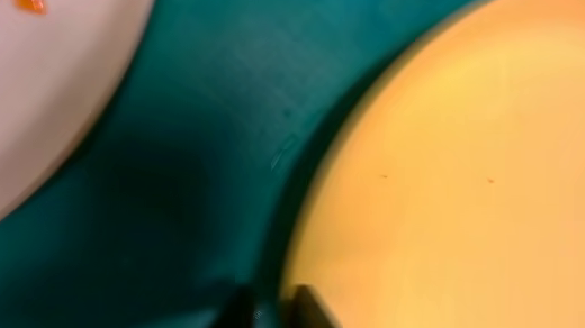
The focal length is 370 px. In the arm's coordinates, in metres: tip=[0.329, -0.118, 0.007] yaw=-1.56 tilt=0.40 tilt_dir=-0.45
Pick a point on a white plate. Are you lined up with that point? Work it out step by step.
White plate: at (17, 70)
Going straight down, the gripper lands at: (266, 294)
Error right in the picture ≈ -0.060 m
Error up in the picture ≈ 0.058 m
Picture right, in the arm's axes = (cos(yaw), sin(yaw)) = (cos(-1.56), sin(-1.56)) = (0.011, -1.000)
Picture up, in the arm's axes = (-sin(yaw), cos(yaw)) = (1.000, 0.011)
Move = error right · picture right + error up · picture up = -0.060 · (0.011, -1.000) + 0.058 · (1.000, 0.011) = (0.057, 0.061) m
New position = tip + move = (0.329, -0.118) + (0.057, 0.061) = (0.386, -0.057) m
Distance to move = √(0.057² + 0.061²) = 0.083 m
Lined up (within 0.02 m)? 0.083 ≥ 0.02, so no
